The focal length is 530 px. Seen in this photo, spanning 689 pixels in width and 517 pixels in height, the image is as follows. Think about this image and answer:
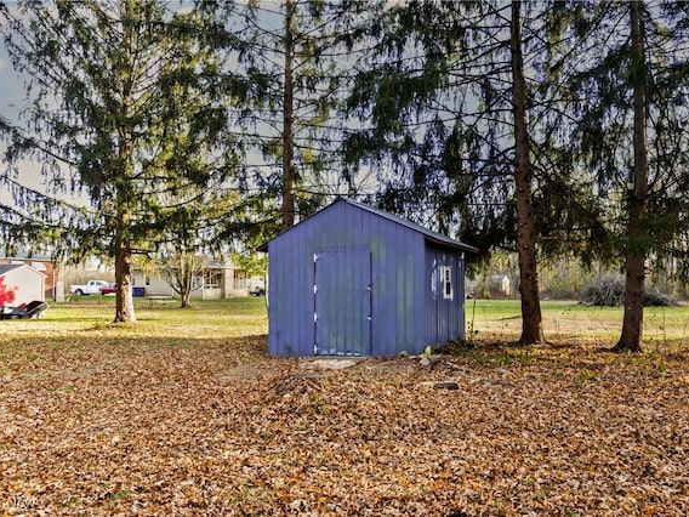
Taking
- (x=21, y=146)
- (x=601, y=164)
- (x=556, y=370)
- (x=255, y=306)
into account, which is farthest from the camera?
(x=255, y=306)

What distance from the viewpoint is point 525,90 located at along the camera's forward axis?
12266 mm

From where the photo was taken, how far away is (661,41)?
11006 mm

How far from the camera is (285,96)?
1503 cm

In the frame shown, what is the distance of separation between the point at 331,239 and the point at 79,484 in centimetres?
736

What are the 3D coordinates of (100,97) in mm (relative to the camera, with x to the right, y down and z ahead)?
(-7501, -4937, 16552)

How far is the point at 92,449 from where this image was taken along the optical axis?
506 cm

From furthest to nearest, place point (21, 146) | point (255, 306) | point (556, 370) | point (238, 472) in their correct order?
point (255, 306) > point (21, 146) > point (556, 370) > point (238, 472)

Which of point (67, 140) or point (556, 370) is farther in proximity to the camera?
point (67, 140)

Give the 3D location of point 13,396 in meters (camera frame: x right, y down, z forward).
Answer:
(-4.49, 1.87, 7.36)

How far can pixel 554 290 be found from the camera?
40.5 meters

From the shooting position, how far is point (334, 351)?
10.9 m

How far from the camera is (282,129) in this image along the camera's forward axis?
50.1 ft

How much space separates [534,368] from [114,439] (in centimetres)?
665

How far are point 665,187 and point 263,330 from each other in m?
11.9

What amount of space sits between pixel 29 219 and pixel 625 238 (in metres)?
16.1

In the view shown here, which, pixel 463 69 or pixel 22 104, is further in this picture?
pixel 22 104

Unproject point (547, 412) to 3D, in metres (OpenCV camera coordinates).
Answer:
(2.33, 1.76, 6.06)

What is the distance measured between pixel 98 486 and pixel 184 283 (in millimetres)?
28683

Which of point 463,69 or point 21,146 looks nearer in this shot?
point 463,69

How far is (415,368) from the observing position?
8.94m

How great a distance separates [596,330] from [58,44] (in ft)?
59.6

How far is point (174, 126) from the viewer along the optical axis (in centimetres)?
1674
